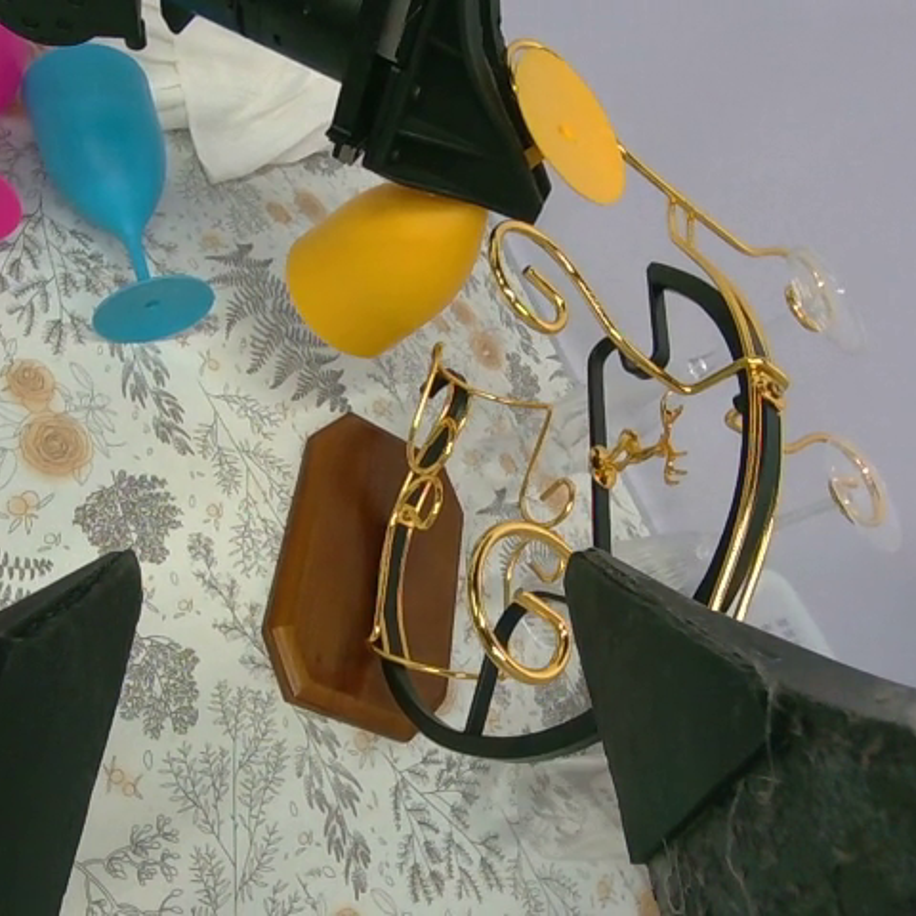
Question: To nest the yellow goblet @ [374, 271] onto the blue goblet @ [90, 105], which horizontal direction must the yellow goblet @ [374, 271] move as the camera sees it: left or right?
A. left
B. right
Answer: A

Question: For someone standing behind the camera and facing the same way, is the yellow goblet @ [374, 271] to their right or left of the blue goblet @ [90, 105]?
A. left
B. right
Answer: B

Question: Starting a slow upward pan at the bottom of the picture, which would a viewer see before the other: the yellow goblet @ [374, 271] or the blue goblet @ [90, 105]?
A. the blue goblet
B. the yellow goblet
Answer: B

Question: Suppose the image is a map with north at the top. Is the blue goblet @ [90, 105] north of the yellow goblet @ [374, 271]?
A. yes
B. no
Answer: A

